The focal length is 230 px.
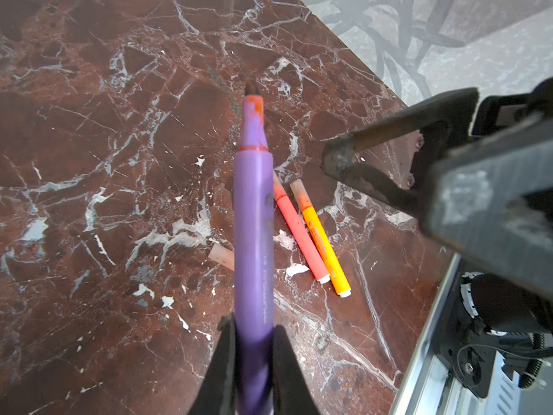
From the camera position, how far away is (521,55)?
1.346 ft

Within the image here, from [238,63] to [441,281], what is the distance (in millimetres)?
404

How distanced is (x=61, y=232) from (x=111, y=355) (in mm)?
107

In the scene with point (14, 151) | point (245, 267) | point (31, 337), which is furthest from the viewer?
point (14, 151)

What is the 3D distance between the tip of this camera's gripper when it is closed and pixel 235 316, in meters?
0.020

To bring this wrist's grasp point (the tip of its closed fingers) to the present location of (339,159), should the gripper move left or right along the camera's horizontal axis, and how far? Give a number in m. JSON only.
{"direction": "right", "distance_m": 0.040}

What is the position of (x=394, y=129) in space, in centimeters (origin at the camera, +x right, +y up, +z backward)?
(5.6, 3.6, -11.9)

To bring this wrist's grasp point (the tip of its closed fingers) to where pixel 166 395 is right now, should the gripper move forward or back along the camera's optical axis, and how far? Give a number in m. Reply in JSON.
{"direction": "forward", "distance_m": 0.082}

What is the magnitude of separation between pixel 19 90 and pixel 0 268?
172 mm

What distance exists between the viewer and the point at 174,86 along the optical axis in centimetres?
28.8

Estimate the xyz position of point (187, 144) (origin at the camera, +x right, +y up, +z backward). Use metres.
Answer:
(-0.105, 0.069, -0.265)

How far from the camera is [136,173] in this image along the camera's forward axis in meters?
0.230

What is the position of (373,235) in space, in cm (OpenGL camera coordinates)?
(12.5, -3.4, -31.8)

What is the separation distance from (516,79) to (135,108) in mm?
598

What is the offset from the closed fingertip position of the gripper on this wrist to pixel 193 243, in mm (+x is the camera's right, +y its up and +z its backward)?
(-75, 17, -132)

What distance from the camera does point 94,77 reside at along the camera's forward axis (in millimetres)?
251

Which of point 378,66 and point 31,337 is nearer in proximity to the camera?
point 31,337

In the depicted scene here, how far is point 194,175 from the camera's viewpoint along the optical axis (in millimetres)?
254

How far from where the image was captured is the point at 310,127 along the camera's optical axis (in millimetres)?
352

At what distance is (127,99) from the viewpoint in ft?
0.843

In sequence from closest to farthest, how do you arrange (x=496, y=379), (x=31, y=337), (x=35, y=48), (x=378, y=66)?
1. (x=31, y=337)
2. (x=35, y=48)
3. (x=496, y=379)
4. (x=378, y=66)

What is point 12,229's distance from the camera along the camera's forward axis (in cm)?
17.4

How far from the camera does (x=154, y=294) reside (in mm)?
197

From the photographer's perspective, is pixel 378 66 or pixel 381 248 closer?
pixel 381 248

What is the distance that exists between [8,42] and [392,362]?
0.527 metres

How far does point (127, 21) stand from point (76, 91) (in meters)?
0.134

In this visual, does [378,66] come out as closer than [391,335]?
No
